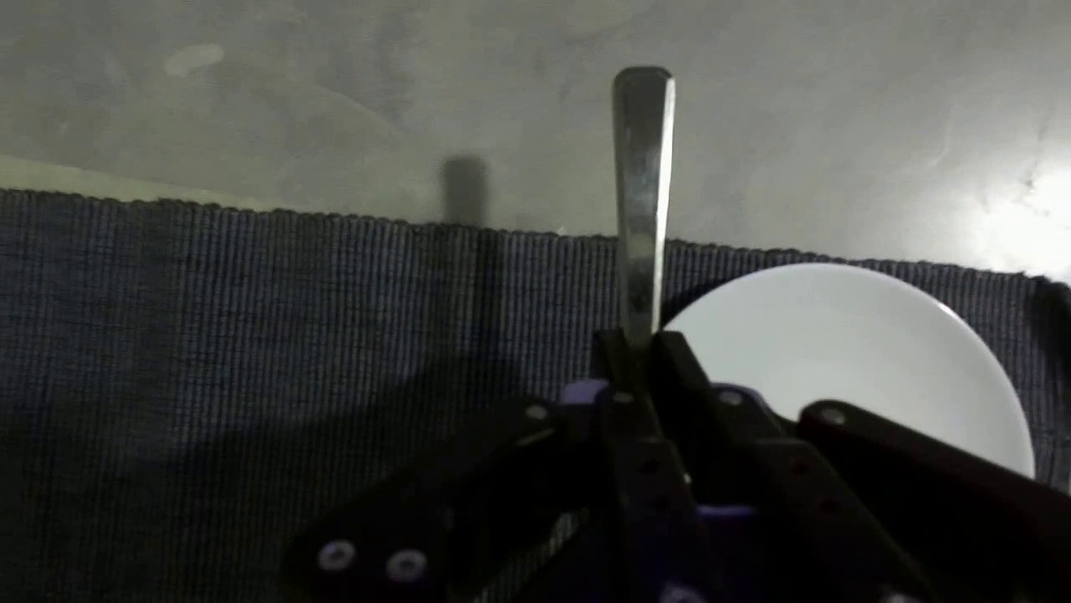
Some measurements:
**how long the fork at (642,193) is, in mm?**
75 mm

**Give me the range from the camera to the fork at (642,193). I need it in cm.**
16.3 cm

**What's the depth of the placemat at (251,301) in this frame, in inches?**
8.6 in

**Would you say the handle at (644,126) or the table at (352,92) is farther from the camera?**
the table

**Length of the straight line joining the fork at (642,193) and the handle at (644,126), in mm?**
17 mm

